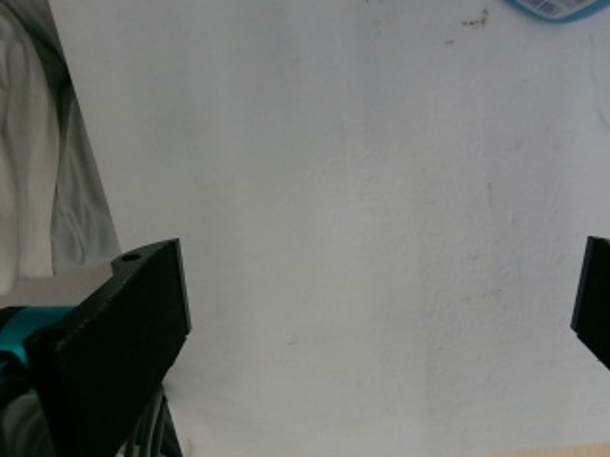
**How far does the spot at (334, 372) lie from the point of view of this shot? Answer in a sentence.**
The distance between the lens and the spot at (334, 372) is 280 mm.

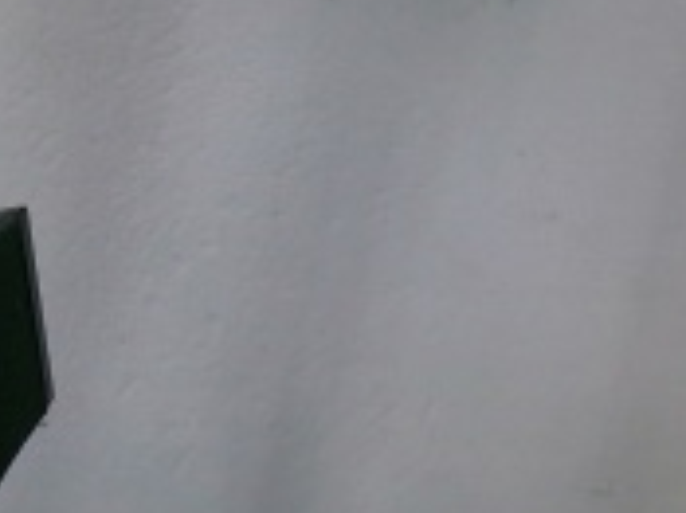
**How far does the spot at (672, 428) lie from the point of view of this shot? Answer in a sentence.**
The distance between the lens and the spot at (672, 428) is 249 mm.

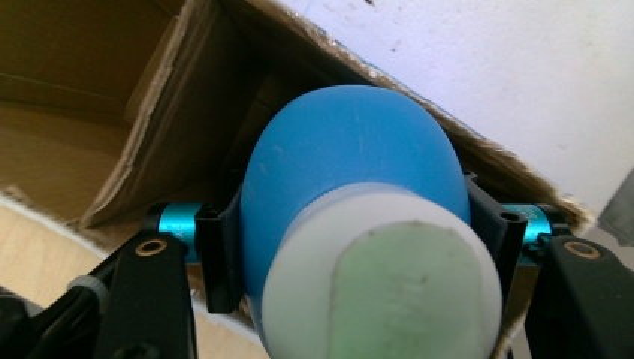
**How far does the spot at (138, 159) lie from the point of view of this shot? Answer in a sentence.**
The distance between the lens and the spot at (138, 159) is 118 mm.

